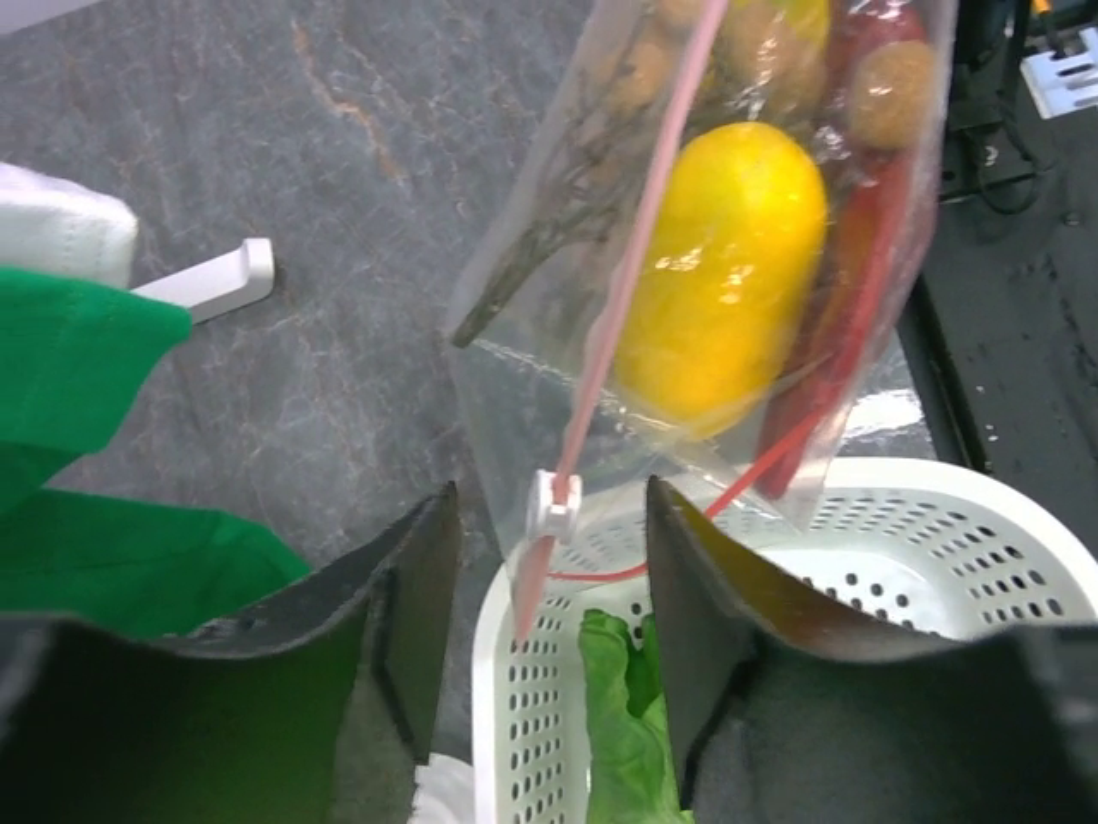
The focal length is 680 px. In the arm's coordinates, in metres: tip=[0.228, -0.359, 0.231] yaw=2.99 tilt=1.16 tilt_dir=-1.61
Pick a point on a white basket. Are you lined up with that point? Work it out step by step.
White basket: pixel (929, 545)
Spot straight below the gripper: (660, 556)
Gap right in the image ≈ 0.124 m
Gap up in the image ≈ 0.001 m
Image right, in the arm's axes = (cos(yaw), sin(yaw)) = (cos(2.99), sin(2.99)) = (-0.989, 0.151)
Image up, in the arm's axes = (-sin(yaw), cos(yaw)) = (-0.151, -0.989)
Move = gap right × image right + gap up × image up = 0.124 × (-0.989, 0.151) + 0.001 × (-0.151, -0.989) = (-0.123, 0.018) m
Goal = tip + move = (0.228, -0.359) + (-0.123, 0.018) = (0.105, -0.341) m
Distance to move = √((-0.123)² + 0.018²) = 0.124 m
Lined up (within 0.02 m)? 0.124 ≥ 0.02, so no
